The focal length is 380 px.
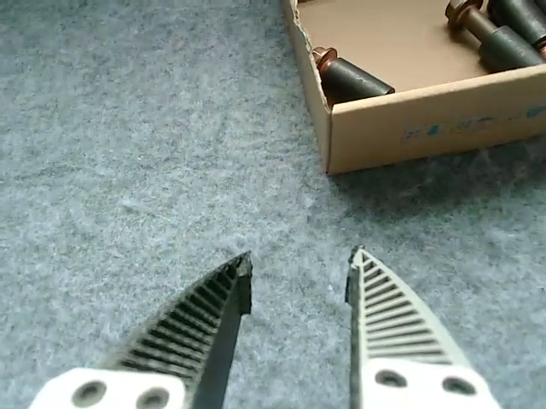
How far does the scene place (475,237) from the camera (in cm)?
17.1

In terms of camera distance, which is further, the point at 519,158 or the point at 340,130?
the point at 519,158

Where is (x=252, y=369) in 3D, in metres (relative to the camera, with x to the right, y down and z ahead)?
(-0.008, 0.068, 0.158)

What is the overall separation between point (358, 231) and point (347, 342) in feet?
0.161

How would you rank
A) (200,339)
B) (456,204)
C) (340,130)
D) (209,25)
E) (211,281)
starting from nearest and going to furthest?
(200,339)
(211,281)
(340,130)
(456,204)
(209,25)

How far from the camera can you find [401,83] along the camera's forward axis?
208mm

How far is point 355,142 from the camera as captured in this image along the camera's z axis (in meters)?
0.166

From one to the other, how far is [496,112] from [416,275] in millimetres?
76

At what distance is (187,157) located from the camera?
0.206 metres

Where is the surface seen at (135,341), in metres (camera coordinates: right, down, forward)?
(-0.031, 0.031, 0.088)

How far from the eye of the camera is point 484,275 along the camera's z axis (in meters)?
0.164

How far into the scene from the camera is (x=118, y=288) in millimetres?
179

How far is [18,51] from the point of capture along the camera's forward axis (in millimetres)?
257

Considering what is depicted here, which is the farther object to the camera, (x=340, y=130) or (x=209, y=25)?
(x=209, y=25)

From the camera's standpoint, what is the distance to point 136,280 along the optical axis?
18.0 centimetres

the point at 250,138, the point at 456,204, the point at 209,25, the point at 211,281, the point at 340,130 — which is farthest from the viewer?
the point at 209,25

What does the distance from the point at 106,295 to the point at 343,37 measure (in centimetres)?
18.9

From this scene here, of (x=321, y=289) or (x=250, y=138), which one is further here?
(x=250, y=138)

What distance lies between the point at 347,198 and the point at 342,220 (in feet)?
0.037

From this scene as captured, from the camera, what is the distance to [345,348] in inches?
6.22

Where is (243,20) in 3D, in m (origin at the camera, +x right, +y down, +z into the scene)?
(-0.018, -0.116, 0.245)

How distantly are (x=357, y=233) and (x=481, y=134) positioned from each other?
7.2 centimetres

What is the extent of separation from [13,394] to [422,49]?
263mm
